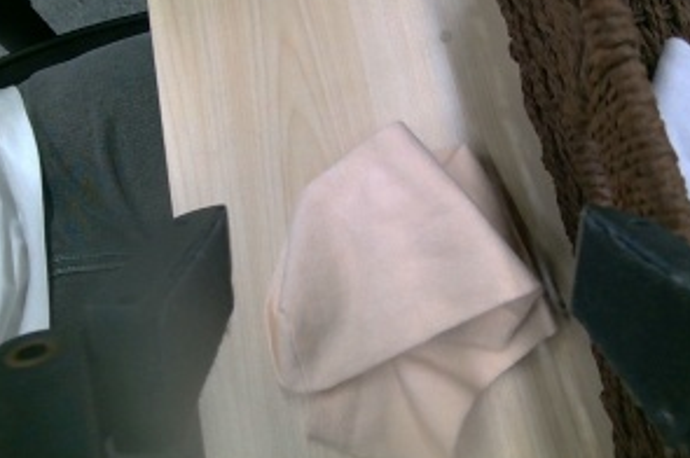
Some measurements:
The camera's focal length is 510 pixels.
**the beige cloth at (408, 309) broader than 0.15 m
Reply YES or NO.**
NO

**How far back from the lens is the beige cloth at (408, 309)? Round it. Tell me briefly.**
The distance from the camera to the beige cloth at (408, 309) is 0.19 m.

